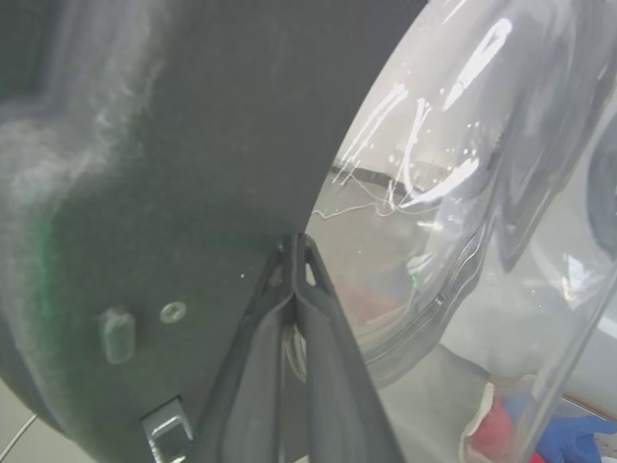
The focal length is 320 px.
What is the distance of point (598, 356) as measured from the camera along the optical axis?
45.4 cm

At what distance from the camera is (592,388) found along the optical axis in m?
0.483

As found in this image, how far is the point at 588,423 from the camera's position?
0.391 metres

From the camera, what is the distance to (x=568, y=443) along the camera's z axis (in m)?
0.375

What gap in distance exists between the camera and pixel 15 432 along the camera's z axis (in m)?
0.530
